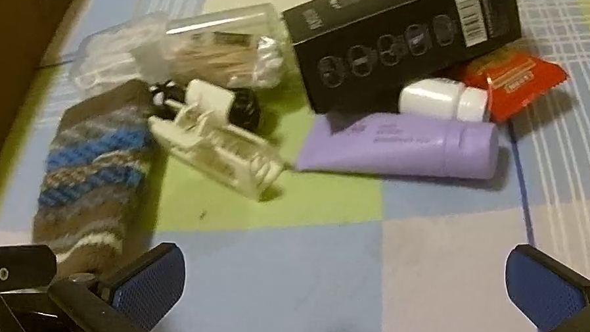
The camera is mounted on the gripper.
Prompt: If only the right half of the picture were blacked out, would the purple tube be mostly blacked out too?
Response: yes

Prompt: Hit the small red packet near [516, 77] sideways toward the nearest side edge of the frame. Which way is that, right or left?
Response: right

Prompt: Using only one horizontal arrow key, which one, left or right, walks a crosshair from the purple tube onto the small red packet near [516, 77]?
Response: right

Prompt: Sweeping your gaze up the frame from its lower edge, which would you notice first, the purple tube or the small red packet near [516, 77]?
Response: the purple tube

